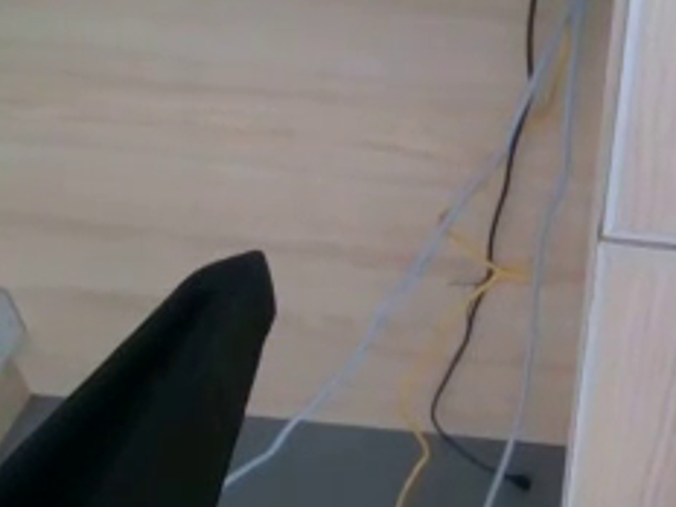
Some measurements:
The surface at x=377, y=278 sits 1192 millimetres from the camera.
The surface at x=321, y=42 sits 996 millimetres from the camera.
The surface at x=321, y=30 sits 988 millimetres from the camera.
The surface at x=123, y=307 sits 1352 millimetres from the camera.
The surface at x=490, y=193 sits 1056 millimetres from the camera.
